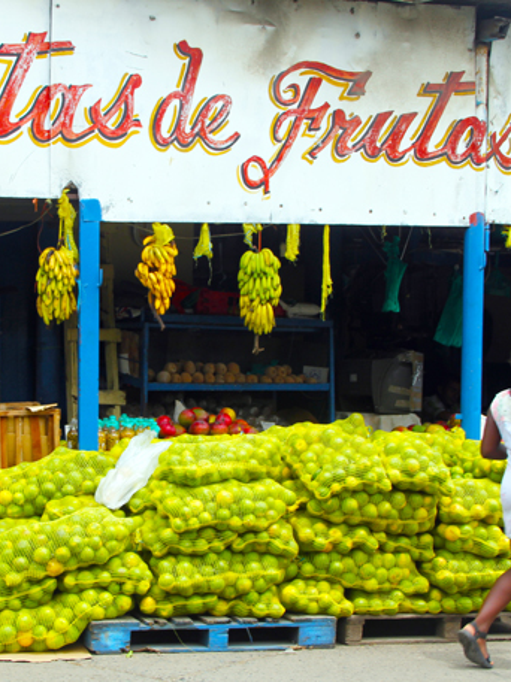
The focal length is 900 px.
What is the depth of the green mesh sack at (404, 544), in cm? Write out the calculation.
Edge pixels: (378, 546), (433, 547)
True size: about 35.1 cm
Size in the image = sqrt((433 - 378)^2 + (547 - 546)^2) = 55 px
Distance = focal length * true size / size in the image = 900 * 35.1 / 55 = 574.4 cm
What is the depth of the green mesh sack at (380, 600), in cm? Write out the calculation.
Edge pixels: (348, 597), (405, 597)
True size: about 35.9 cm
Size in the image = 405 - 348 = 57 px
Distance = focal length * true size / size in the image = 900 * 35.9 / 57 = 566.8 cm
